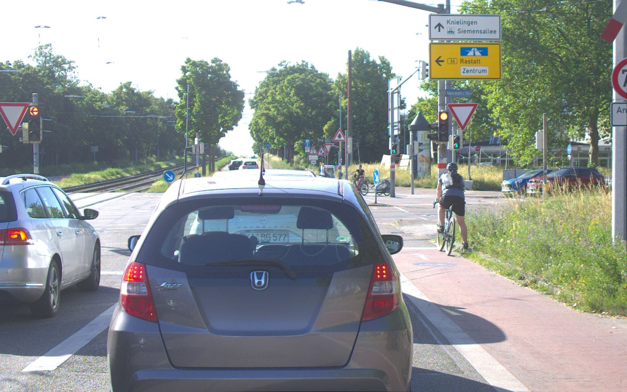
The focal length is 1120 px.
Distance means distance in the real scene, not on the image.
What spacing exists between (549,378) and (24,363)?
418cm

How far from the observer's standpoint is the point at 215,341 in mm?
5741

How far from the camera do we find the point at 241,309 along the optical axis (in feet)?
18.9

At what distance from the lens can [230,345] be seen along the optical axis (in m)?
5.70

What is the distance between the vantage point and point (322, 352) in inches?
225

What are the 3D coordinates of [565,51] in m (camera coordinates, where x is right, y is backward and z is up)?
(17.54, -77.14, 9.65)

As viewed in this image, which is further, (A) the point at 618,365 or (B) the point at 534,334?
(B) the point at 534,334

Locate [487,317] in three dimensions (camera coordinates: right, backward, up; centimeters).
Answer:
(192, -1222, -136)

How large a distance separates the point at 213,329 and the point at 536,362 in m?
4.44

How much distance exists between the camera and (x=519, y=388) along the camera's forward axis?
812 centimetres

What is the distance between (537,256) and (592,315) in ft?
11.7

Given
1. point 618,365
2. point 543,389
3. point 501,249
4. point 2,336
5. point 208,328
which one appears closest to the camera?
point 208,328

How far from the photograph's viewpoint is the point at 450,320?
469 inches

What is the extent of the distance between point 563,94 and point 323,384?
71.0 meters

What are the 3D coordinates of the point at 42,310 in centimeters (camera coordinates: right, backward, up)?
(-280, -1167, -122)

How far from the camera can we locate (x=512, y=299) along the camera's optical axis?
1401 centimetres

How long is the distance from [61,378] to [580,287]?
24.8 ft

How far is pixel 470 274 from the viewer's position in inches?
675

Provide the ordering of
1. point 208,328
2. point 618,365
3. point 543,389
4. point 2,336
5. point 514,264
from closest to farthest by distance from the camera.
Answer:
1. point 208,328
2. point 543,389
3. point 618,365
4. point 2,336
5. point 514,264

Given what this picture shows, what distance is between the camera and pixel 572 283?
46.9 feet

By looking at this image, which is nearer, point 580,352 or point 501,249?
point 580,352

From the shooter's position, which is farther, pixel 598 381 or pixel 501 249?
pixel 501 249

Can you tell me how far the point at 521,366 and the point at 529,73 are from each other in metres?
68.4
